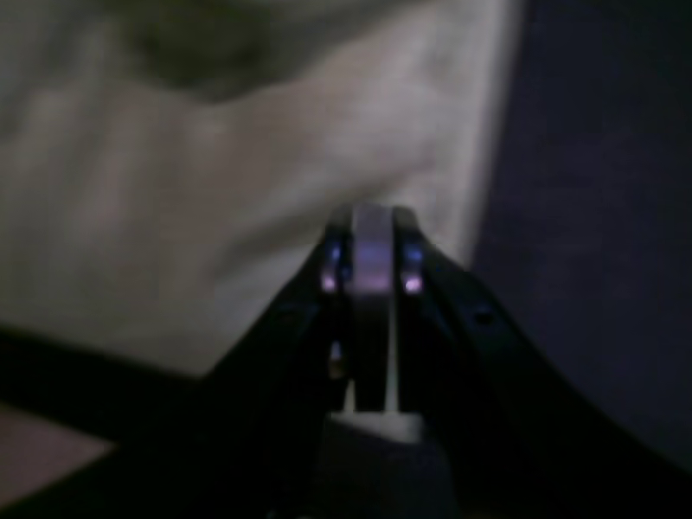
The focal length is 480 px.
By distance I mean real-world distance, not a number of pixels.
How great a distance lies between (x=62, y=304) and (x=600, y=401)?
216 mm

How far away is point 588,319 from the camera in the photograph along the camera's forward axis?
0.16 meters

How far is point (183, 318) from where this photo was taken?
0.639ft

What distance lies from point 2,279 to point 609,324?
246 millimetres

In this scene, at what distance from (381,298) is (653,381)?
0.399 ft

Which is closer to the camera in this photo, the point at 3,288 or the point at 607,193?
the point at 607,193

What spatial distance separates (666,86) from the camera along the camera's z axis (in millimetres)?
147

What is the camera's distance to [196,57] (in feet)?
0.61

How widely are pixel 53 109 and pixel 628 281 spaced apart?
230 mm

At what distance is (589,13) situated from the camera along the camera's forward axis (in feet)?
0.50

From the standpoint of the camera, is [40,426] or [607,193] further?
[40,426]

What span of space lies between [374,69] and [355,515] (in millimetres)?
167

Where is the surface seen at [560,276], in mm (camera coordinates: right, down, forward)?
(74, 6, 158)

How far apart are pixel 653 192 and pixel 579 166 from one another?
0.082 ft

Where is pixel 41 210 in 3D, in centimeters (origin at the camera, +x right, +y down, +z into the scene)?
(-12.6, -2.0, 20.8)

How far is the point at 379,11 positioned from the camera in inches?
6.63

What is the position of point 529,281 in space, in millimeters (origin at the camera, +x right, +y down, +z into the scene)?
(64, 8, 161)

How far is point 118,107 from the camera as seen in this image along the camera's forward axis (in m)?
0.20

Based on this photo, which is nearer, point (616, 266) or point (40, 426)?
point (616, 266)

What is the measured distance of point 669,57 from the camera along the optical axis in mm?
146

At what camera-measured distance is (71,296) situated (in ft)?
0.68
